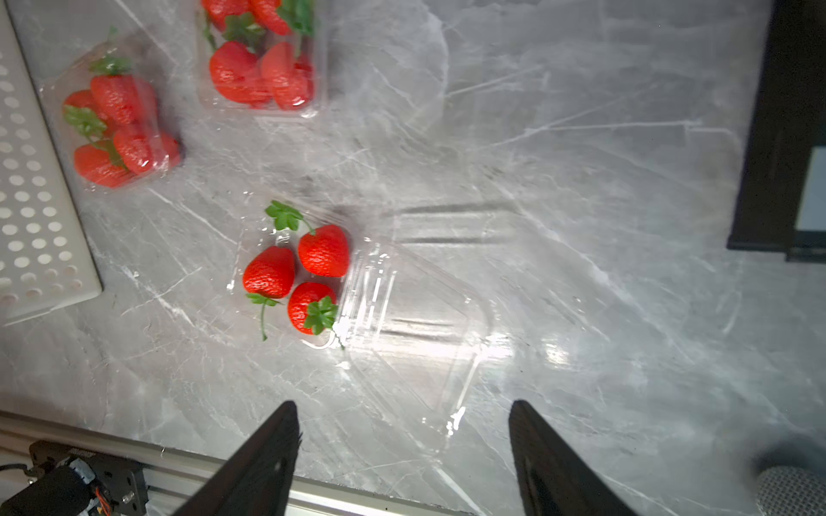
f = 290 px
> Looking at the image, how far left or right of the fingertips is the strawberry at pixel column 271, row 271?
11 cm to the left
> Would moving the gripper 9 cm in its pointing direction leave it still before the strawberry at pixel column 271, row 271?
yes
> how far forward must the claw go to be level with the strawberry-filled clamshell at pixel column 391, row 325
13 cm
> Is the strawberry-filled clamshell at pixel column 391, row 325 located on the left relative to the gripper in this image?
yes
